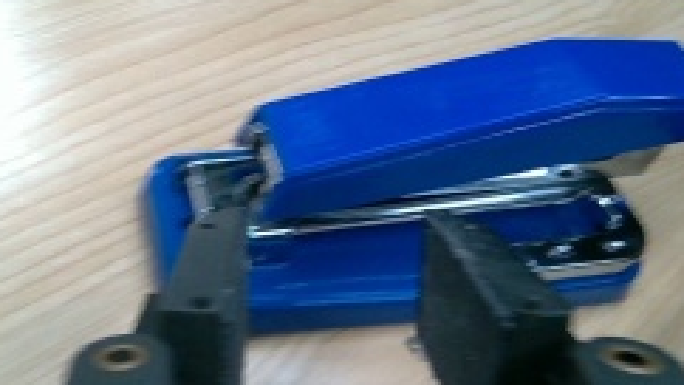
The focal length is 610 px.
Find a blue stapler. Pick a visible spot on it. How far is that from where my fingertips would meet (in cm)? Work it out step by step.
Where the fingertips would meet: pixel (330, 287), depth ≈ 11.2 cm
Blue stapler: pixel (493, 137), depth ≈ 12.9 cm
Forward = object depth - fingertip depth = 12.9 - 11.2 = 1.7 cm
Right of the fingertips ≈ 3.6 cm
Down from the fingertips ≈ -3.1 cm
Straight-line distance = √(forward² + right² + down²) = √(1.7² + 3.6² + (-3.1)²) = 5.0 cm
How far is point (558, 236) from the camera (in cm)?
16.1
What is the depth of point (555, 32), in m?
0.270
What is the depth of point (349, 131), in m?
0.128
